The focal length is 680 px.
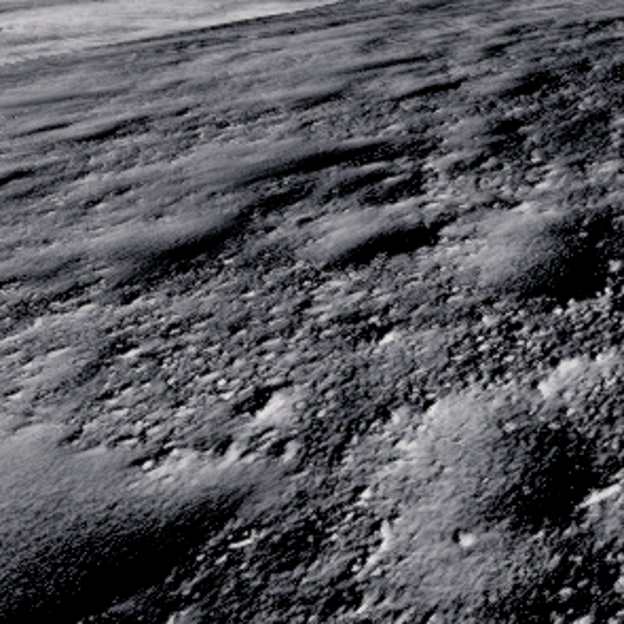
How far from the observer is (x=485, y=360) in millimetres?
2405

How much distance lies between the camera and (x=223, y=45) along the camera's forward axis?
13.3m

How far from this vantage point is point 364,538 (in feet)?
5.73

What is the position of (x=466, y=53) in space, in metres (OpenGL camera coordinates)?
(1.96, 3.06, -8.89)

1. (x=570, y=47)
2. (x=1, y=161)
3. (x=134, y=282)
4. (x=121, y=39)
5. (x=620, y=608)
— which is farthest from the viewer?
(x=121, y=39)

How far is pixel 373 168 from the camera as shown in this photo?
498 centimetres

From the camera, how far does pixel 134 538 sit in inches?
77.1

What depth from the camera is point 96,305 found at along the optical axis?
360cm

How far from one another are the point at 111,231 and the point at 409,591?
3.63m

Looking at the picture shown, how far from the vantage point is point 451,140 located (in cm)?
529

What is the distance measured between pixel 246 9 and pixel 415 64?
7449 centimetres

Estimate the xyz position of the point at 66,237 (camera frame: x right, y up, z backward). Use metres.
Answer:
(-1.47, 0.40, -4.73)

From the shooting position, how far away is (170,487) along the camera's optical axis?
7.01ft

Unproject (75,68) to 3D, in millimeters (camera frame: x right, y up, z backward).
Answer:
(-3566, 3634, -12588)

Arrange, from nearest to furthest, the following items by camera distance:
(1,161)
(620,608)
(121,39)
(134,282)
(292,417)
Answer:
(620,608) → (292,417) → (134,282) → (1,161) → (121,39)

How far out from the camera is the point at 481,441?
200 cm

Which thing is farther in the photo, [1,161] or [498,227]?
[1,161]

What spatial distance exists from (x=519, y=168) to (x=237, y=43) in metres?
9.87

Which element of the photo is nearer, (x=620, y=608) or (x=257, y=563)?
(x=620, y=608)

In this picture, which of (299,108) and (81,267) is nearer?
(81,267)

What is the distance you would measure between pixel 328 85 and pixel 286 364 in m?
6.12

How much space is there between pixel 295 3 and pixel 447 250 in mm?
85191

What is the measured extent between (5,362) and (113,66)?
395 inches
